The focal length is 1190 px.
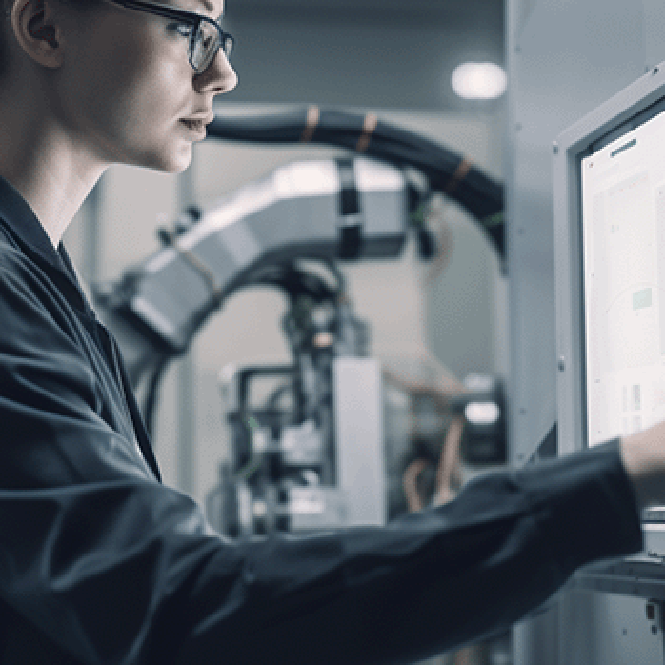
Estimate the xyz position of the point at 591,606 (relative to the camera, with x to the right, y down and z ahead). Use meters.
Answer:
(0.29, 0.31, 1.35)

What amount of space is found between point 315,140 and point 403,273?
3.79 feet

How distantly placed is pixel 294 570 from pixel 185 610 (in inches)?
2.3

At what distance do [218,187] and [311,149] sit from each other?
1.64ft

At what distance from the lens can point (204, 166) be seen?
392 cm

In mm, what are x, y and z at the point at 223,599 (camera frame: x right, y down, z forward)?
(-54, 132, 609)

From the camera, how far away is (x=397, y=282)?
3.98 meters

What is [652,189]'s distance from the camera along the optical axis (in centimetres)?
100

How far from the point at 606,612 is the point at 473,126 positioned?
2.94 meters

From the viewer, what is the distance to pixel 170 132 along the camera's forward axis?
0.92 metres

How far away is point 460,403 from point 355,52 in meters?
1.69

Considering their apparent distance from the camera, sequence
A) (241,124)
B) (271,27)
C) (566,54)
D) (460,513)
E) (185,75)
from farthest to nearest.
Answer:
(271,27)
(241,124)
(566,54)
(185,75)
(460,513)

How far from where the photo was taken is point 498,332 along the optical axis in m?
3.99

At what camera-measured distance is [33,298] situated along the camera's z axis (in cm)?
74

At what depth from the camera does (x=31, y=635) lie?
766mm

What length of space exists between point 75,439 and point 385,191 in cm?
233

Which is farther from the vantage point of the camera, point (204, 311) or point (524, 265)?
point (204, 311)

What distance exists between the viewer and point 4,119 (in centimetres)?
92

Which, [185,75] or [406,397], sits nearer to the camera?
[185,75]

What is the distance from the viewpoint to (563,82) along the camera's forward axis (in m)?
1.46

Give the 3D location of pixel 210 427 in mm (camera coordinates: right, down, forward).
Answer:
(-383, 298, 3817)

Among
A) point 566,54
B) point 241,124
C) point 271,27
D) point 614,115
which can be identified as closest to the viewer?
point 614,115

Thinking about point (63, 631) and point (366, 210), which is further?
point (366, 210)
